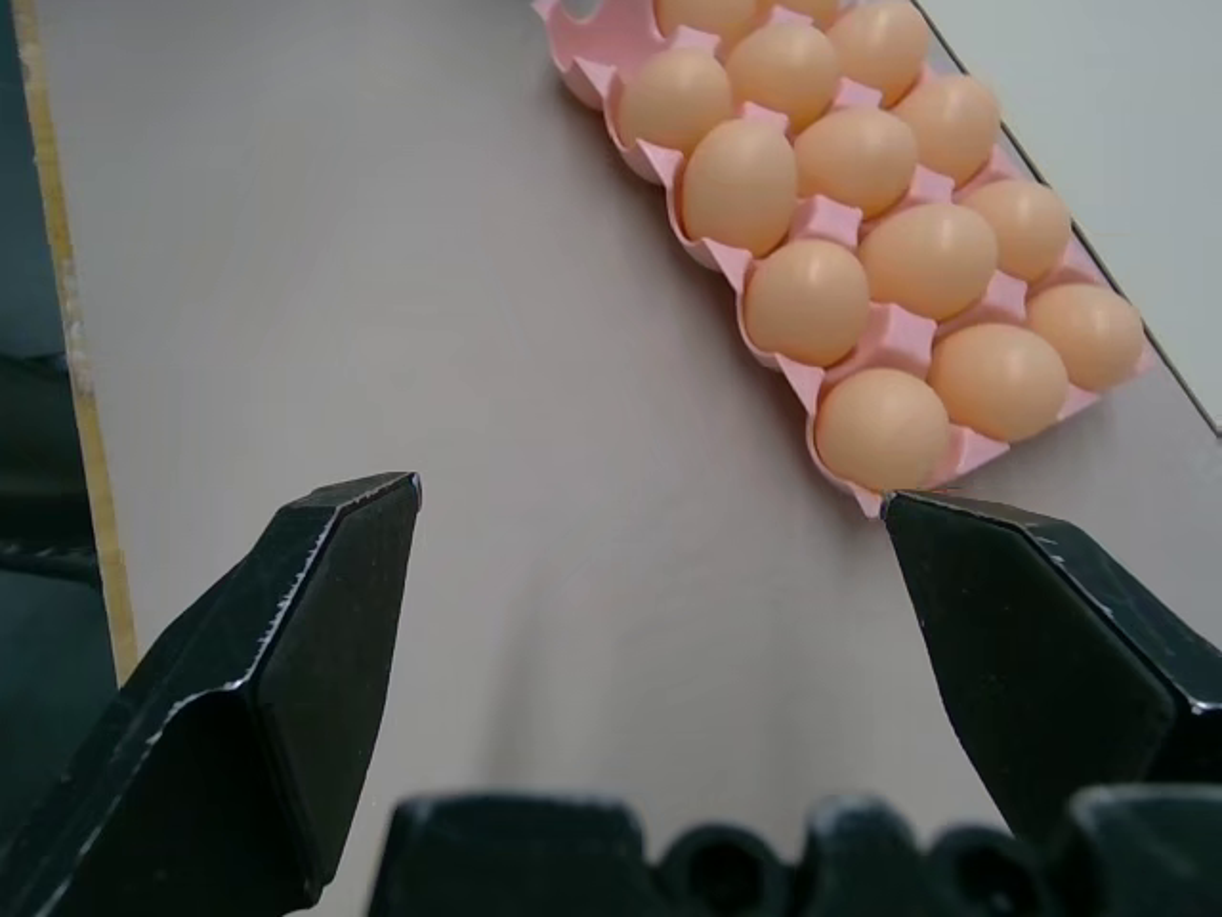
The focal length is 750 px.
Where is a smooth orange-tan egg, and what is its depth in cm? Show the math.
Position in the image: (881, 425)
Opposite edges: (816, 429), (949, 429)
Size in the image = 949 - 816 = 133 px
Physical size ≈ 3.9 cm
Distance = focal length * physical size / size in the image = 750 * 3.9 / 133 = 22.0 cm
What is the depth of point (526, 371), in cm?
25.5
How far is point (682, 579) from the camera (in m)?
0.232
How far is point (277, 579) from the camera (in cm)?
6.5
